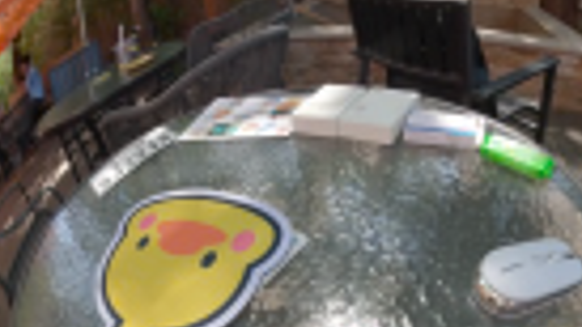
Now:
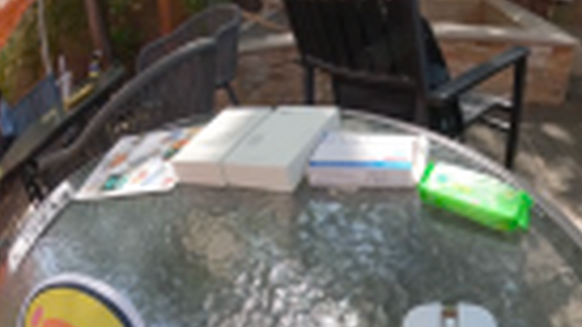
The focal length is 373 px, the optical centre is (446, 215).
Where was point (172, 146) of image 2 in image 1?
[277, 107]
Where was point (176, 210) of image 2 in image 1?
[291, 151]
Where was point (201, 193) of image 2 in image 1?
[317, 140]
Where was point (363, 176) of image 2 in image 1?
[443, 138]
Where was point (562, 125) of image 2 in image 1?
out of view
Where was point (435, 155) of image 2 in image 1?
[490, 130]
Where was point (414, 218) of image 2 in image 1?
[477, 166]
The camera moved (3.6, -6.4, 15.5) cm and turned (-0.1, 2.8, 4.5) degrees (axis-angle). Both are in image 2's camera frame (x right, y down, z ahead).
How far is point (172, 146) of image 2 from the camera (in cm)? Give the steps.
In image 1: (277, 107)
Lens distortion: too large to triangulate
Estimated depth ≈ 37.4 cm
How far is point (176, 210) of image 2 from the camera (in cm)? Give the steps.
In image 1: (291, 151)
Lens distortion: too large to triangulate
Estimated depth ≈ 28.5 cm
